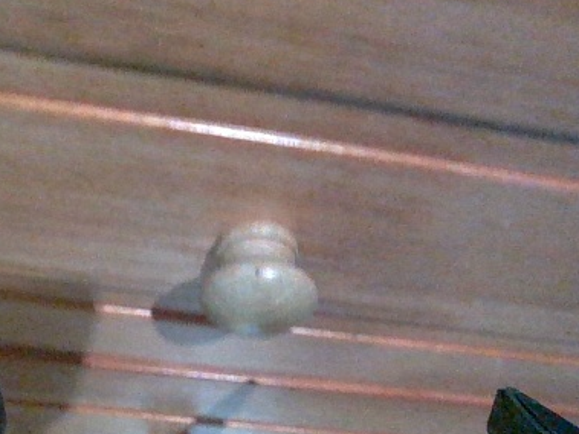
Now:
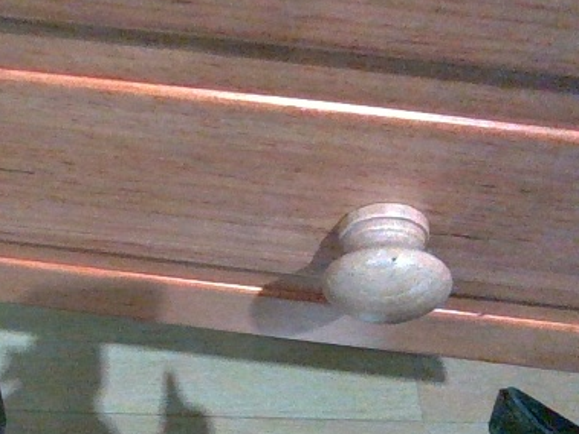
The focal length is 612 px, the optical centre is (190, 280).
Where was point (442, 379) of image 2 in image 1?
out of view
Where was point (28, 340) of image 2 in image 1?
out of view
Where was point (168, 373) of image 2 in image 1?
out of view
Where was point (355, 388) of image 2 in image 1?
out of view
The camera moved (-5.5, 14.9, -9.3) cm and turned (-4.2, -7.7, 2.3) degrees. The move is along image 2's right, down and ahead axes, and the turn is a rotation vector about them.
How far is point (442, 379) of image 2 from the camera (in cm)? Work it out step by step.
Match in image 1: out of view, so can't triangulate
Depth by eye ≈ 45.4 cm
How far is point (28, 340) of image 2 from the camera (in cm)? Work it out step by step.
Match in image 1: out of view, so can't triangulate
Depth by eye ≈ 46.3 cm
